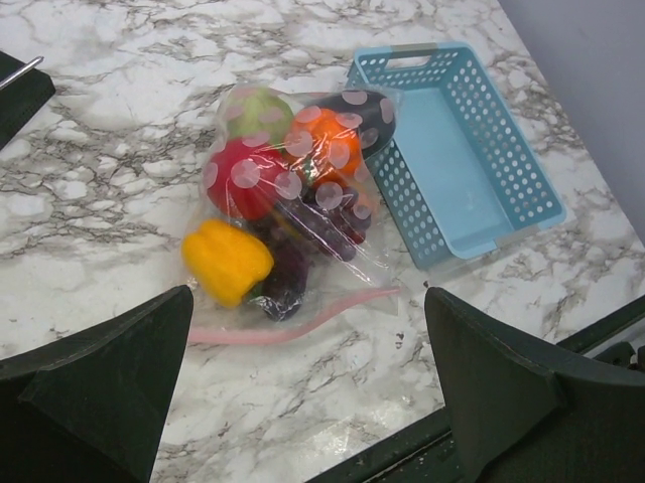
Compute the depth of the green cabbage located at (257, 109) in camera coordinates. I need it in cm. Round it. about 40 cm
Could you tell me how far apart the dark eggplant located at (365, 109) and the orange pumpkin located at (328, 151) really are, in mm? about 69 mm
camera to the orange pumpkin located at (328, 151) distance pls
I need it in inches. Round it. about 14 in
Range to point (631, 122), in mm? about 680 mm
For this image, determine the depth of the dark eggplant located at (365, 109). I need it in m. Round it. about 0.39 m
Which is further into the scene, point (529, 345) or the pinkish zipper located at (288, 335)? the pinkish zipper located at (288, 335)
